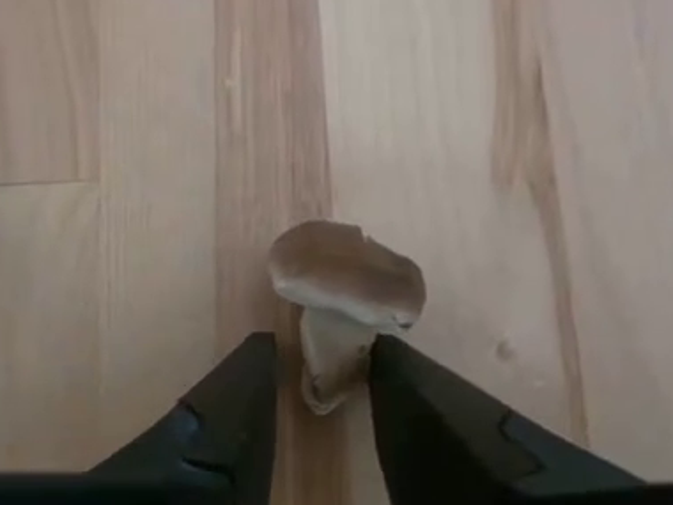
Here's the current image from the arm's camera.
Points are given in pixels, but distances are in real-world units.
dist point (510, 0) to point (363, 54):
3.5cm.
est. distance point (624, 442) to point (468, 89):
7.6cm.
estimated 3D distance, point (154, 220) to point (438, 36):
7.0cm.
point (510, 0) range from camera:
12.7cm.
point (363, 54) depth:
12.0cm.
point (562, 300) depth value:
12.0cm.
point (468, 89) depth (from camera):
12.3cm.
